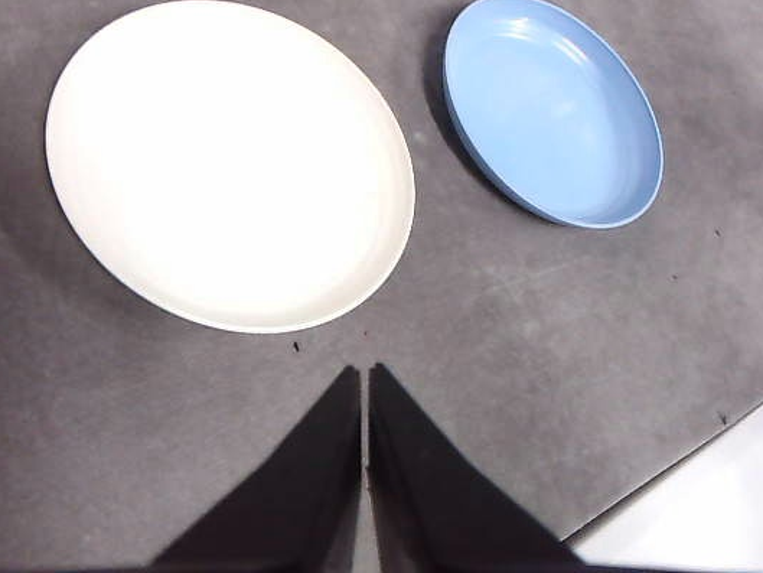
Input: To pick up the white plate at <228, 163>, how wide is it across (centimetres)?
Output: 20.1cm
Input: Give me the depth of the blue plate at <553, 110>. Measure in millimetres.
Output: 518mm
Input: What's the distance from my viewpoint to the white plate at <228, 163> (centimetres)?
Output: 37.1cm
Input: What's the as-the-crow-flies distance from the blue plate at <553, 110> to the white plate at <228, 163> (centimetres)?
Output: 27.5cm
